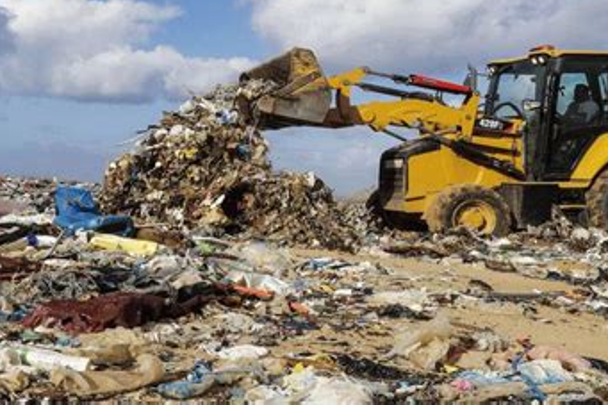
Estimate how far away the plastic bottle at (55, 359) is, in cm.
474.6
